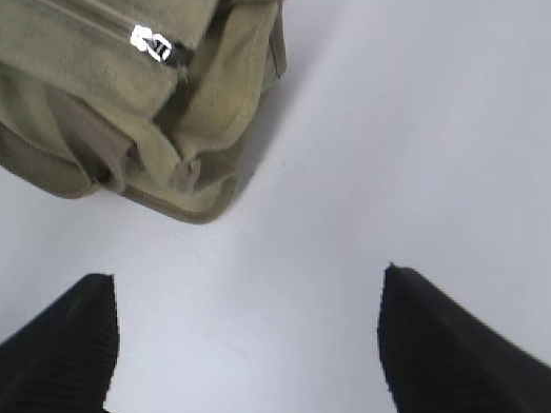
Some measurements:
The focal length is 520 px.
[request] Does the slider at column 151, row 43 appear deeper in the image than the surface at column 440, row 231?
[reply] no
[request] Has the surface at column 237, row 70 got more than 55cm of space between it and the camera?
[reply] no
[request] What is the distance between the camera and the surface at column 479, row 35? Use cm. A rough figure will do. Leave out the unit.
[reply] 42
